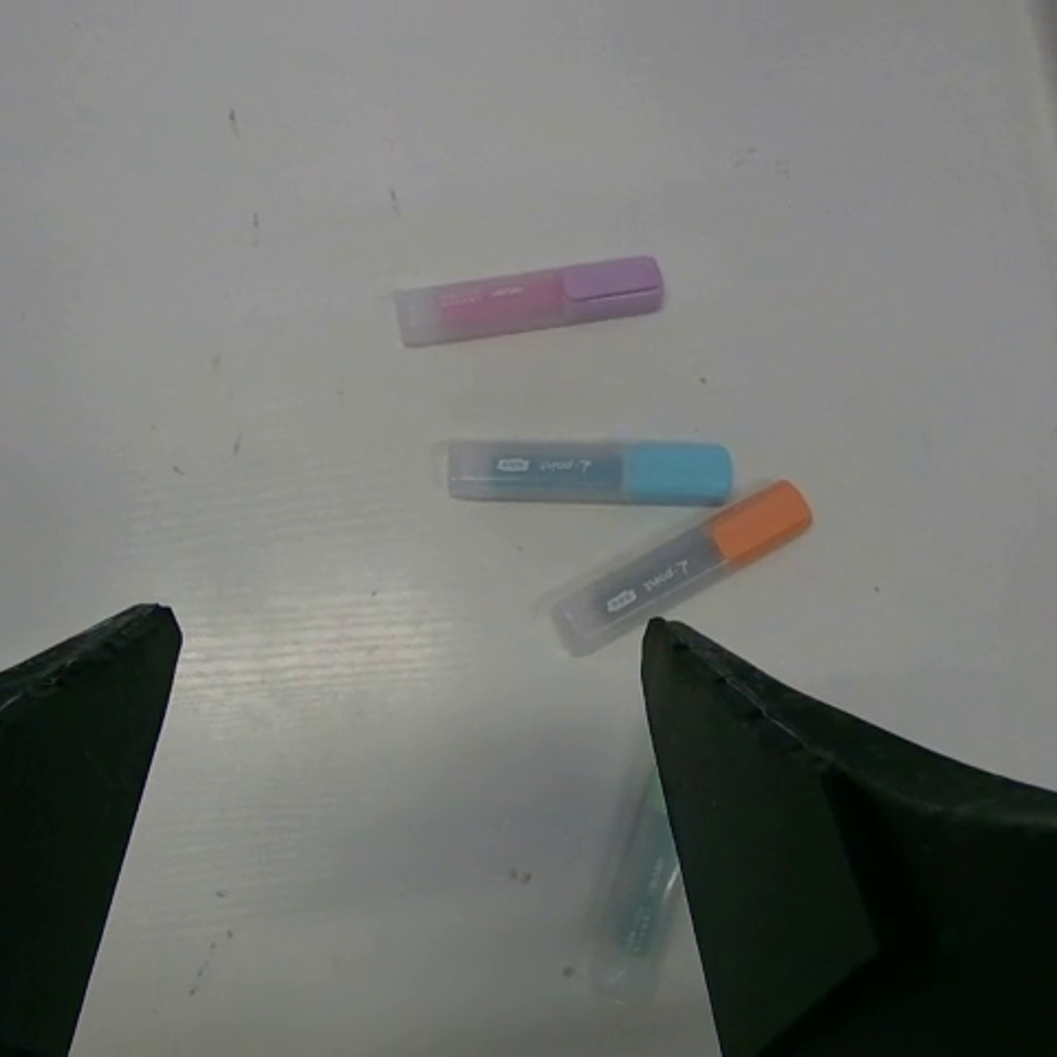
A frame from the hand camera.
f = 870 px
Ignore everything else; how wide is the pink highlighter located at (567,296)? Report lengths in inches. approximately 1.0 inches
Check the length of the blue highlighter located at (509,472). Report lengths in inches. approximately 4.6 inches
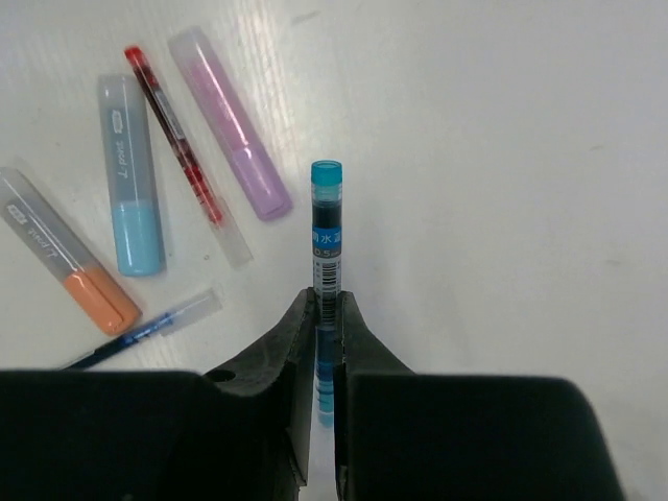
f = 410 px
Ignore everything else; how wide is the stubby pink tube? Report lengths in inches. approximately 0.9 inches
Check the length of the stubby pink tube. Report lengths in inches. approximately 4.8 inches
